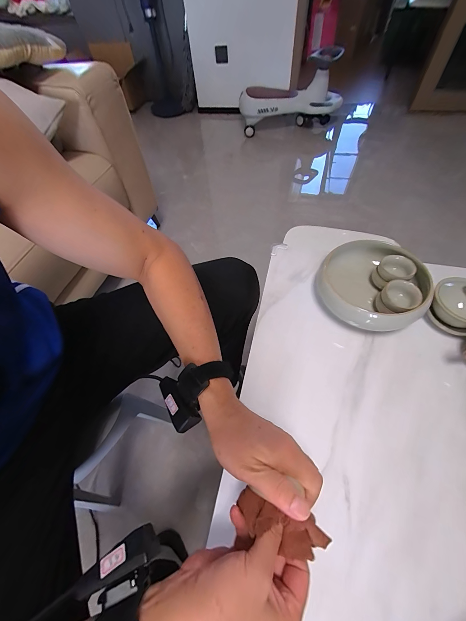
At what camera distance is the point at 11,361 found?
282mm

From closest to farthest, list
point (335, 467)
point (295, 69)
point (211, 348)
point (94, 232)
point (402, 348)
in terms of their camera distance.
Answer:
point (94, 232) < point (211, 348) < point (335, 467) < point (402, 348) < point (295, 69)

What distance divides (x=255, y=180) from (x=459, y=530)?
1682 mm

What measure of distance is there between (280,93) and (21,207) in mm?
1677

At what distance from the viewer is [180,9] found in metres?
1.351

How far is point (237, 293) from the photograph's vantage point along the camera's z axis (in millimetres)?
466

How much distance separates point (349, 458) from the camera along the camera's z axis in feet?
1.215

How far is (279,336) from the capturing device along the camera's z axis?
494 mm

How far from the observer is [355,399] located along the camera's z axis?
41.3 centimetres

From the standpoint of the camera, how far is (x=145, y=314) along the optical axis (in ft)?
1.592

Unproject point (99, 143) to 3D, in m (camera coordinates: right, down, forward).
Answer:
(-0.395, -0.495, 0.753)

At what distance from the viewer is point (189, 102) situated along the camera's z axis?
5.498 ft

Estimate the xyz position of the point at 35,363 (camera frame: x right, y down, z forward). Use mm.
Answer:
(-254, 69, 327)

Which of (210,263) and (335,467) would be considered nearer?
(335,467)

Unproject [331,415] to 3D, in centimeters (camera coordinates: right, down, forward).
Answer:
(15.6, 16.8, 40.5)

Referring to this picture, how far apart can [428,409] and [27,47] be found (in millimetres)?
1108

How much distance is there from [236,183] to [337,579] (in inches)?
71.95

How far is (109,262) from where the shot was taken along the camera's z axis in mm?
309

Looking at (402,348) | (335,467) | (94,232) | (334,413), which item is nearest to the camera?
(94,232)

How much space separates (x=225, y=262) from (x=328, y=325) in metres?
0.227

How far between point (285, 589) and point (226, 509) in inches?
5.59

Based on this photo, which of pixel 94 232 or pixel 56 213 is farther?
pixel 94 232

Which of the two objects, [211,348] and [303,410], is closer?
[211,348]
